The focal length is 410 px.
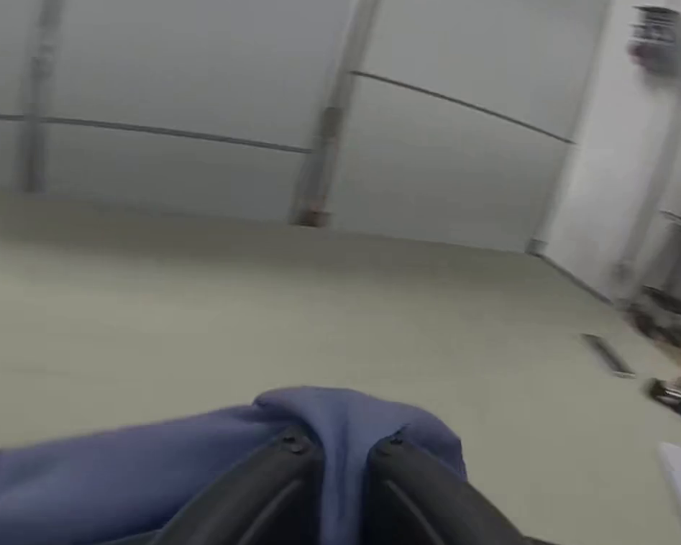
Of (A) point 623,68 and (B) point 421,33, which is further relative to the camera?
(A) point 623,68

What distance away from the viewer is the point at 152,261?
0.739 metres

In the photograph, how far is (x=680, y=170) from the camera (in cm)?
172.5

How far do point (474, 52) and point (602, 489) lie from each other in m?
1.458

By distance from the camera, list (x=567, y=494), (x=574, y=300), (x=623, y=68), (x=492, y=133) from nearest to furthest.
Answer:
(x=567, y=494), (x=574, y=300), (x=492, y=133), (x=623, y=68)

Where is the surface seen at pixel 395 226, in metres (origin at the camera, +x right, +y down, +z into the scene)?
(0.217, -0.183, 1.603)

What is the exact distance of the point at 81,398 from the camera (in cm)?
41.1

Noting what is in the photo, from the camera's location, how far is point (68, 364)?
1.467ft

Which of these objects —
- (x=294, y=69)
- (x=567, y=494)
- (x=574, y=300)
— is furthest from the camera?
(x=294, y=69)

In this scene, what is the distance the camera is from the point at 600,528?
1.270 ft

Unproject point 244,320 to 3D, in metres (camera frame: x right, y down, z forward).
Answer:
(-0.154, 0.078, 0.649)

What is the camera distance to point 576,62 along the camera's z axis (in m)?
1.487

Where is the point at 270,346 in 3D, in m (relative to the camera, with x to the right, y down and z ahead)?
(-0.105, 0.111, 0.604)

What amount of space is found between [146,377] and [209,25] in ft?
3.601

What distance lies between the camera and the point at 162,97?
1146 millimetres

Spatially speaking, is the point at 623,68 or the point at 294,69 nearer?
the point at 294,69

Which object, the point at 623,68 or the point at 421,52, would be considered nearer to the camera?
the point at 421,52

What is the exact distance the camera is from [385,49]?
1.258 m

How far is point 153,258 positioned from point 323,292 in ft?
1.122

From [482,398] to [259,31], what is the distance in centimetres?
120.3

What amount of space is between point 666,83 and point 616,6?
709 mm

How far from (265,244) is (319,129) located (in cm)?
60.8

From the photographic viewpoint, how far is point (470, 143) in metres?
1.527
